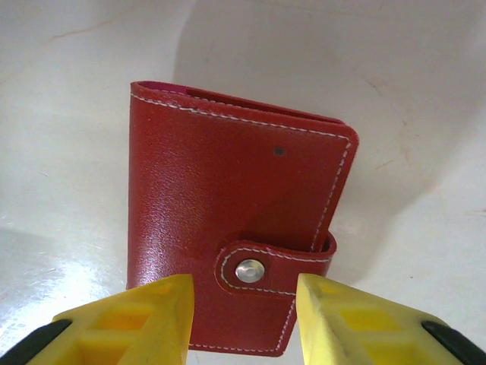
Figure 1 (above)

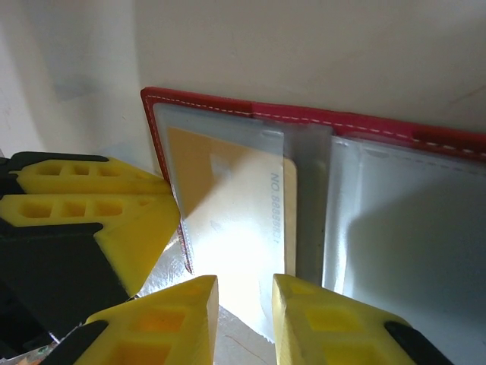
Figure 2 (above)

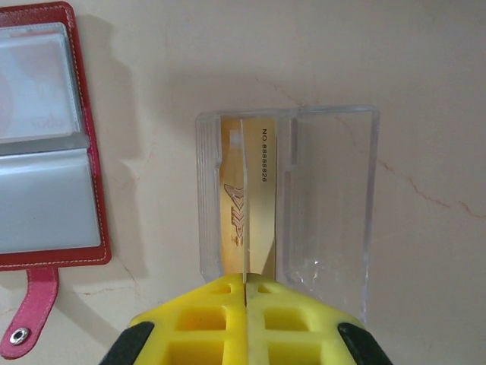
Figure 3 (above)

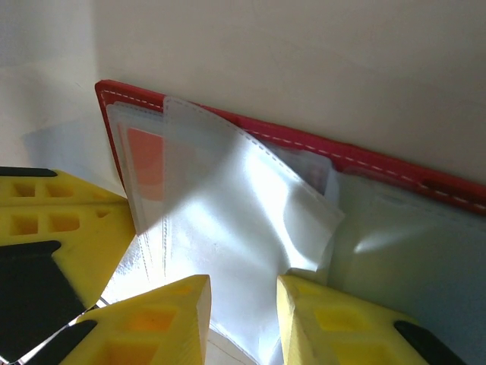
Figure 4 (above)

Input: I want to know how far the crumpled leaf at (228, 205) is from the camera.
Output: Approx. 3.6 inches.
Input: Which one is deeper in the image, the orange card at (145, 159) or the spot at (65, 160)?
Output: The spot at (65, 160).
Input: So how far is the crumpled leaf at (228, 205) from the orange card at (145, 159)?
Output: Approx. 1.4 inches.
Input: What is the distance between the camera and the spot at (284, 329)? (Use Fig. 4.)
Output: Approx. 3.3 inches.
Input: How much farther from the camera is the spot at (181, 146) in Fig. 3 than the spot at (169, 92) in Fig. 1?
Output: 3.7 inches.
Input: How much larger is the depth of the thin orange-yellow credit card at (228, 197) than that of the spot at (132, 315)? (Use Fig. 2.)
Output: Approx. 1.6 inches.
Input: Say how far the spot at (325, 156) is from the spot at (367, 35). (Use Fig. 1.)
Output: Approx. 1.6 inches.
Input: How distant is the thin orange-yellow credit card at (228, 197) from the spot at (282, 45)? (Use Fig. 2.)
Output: Approx. 2.1 inches.
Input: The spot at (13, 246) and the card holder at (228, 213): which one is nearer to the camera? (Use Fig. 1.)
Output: The card holder at (228, 213).
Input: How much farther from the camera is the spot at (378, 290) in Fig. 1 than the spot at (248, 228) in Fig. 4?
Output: 1.5 inches.
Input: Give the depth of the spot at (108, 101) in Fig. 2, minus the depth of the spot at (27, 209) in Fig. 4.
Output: 1.8 inches.
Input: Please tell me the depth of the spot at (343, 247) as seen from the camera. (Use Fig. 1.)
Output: Approx. 4.8 inches.
